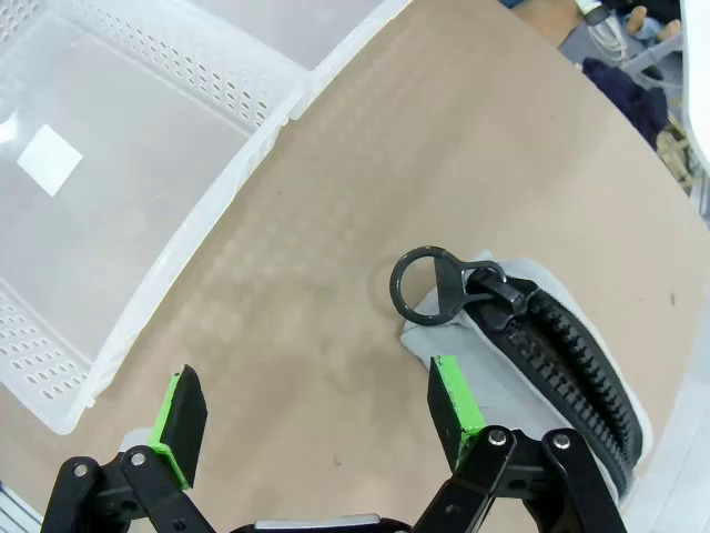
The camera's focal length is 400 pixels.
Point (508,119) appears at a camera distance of 27.5 cm.
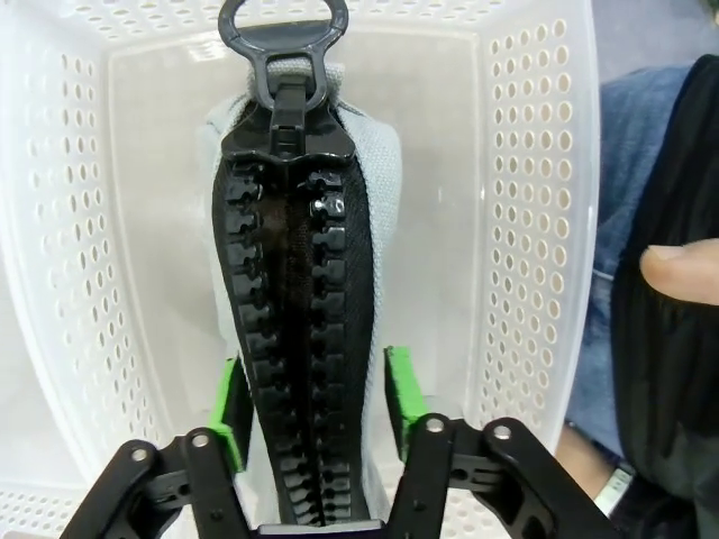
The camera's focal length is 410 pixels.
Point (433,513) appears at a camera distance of 7.7 cm.
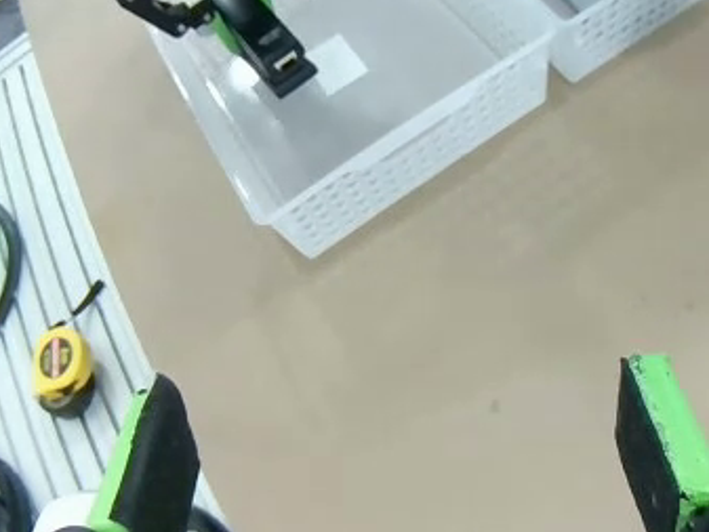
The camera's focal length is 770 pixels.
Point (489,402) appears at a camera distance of 45.4 cm.
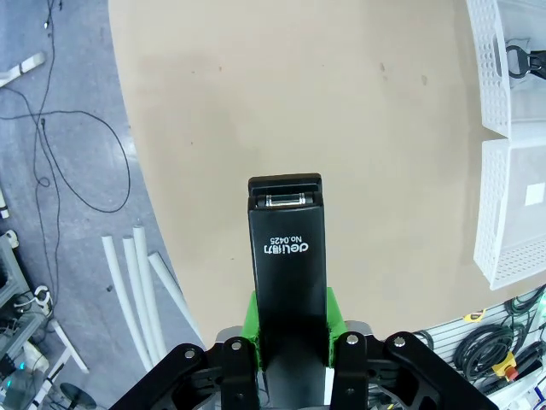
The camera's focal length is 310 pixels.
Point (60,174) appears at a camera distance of 127.3 cm.
